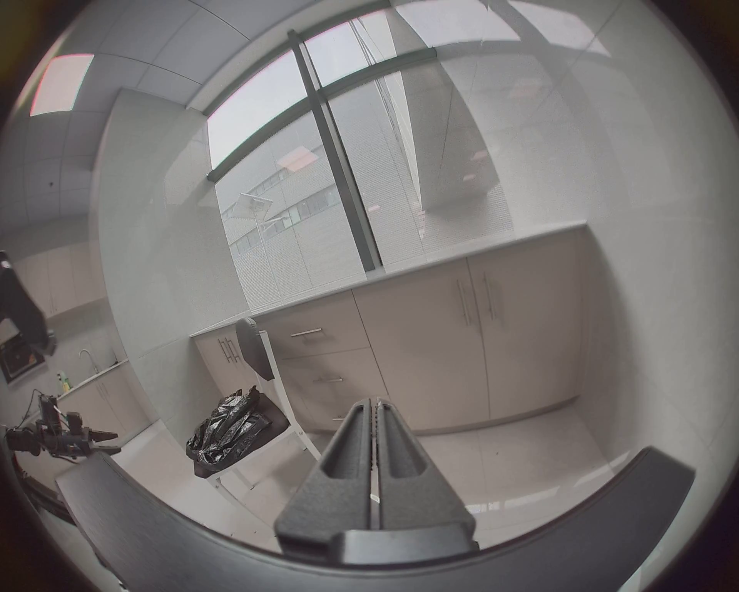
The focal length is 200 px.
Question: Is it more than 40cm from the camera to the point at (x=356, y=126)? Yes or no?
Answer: yes

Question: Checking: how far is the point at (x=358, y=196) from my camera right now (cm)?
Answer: 106cm

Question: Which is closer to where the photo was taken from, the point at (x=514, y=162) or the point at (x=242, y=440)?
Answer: the point at (x=242, y=440)

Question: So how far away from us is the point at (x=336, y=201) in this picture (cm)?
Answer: 110cm

